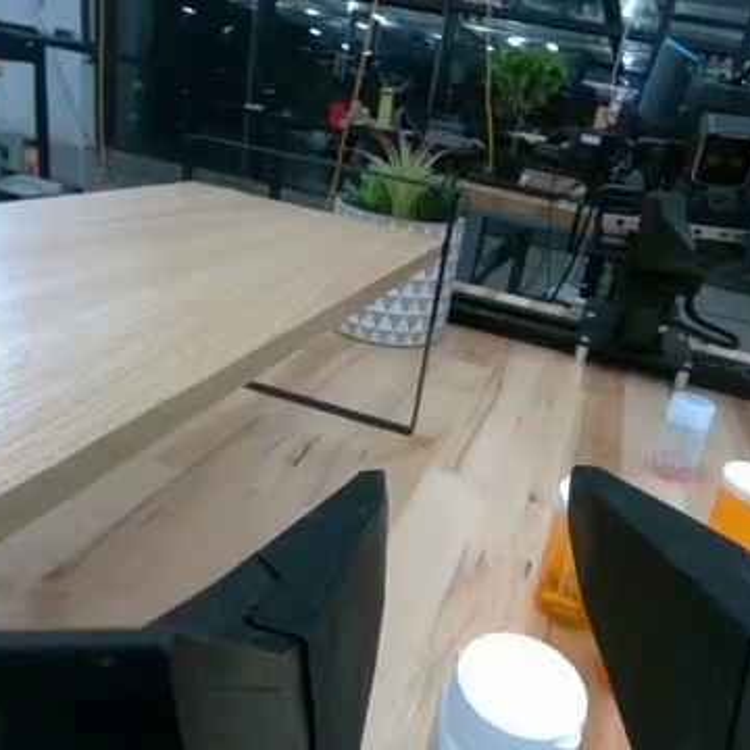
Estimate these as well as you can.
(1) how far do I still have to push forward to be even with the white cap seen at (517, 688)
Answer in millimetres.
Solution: 54 mm along the approach axis.
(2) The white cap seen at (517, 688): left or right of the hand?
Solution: The white cap seen at (517, 688)? right.
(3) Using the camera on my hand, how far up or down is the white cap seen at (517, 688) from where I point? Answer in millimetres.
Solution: Around 92 mm down, I think.
